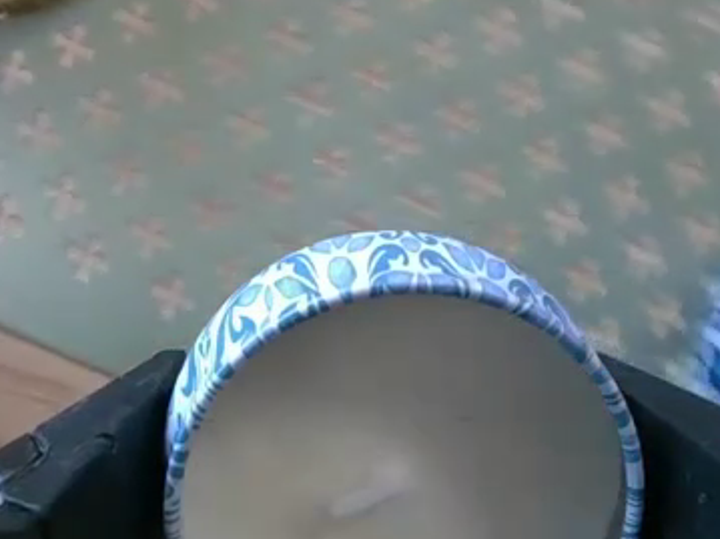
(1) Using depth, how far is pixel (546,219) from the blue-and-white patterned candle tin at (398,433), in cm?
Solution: roughly 5.6 cm
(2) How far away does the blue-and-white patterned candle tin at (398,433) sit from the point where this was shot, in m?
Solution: roughly 0.084 m
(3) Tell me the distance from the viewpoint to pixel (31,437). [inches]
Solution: roughly 2.8 in
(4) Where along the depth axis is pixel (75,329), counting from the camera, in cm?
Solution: roughly 11.2 cm
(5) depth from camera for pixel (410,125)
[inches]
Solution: roughly 4.6 in
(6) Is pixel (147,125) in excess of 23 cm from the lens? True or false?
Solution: false
